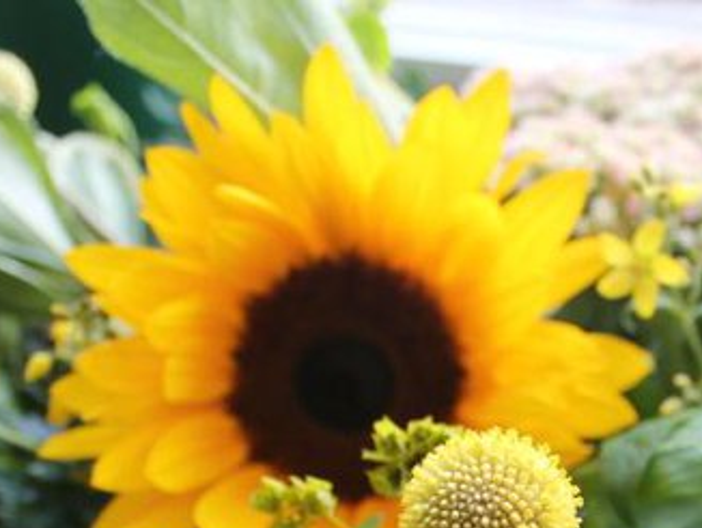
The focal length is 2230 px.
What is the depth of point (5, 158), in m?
0.52
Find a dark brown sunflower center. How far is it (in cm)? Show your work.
Location: (339, 367)
Edges: (250, 445), (425, 292)
Apparent size = √((425 - 250)² + (445 - 292)²) = 232 px
Physical size ≈ 4.8 cm
Depth = focal length · physical size / apparent size = 2230 · 4.8 / 232 = 46.1 cm
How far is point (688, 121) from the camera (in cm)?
53.3
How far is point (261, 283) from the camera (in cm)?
45.6
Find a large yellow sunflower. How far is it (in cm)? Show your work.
Location: (328, 326)
Edges: (91, 481), (586, 175)
Apparent size = √((586 - 91)² + (481 - 175)²) = 582 px
Physical size ≈ 11.7 cm
Depth = focal length · physical size / apparent size = 2230 · 11.7 / 582 = 44.8 cm
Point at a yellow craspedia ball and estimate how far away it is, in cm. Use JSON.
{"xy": [489, 520], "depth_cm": 37.0}
